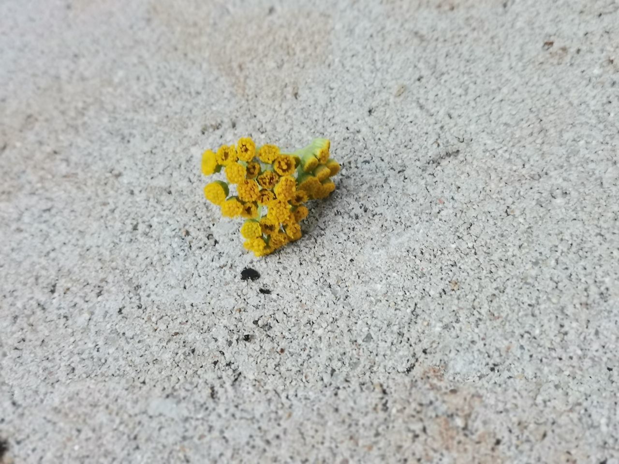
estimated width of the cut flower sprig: 3.2 cm
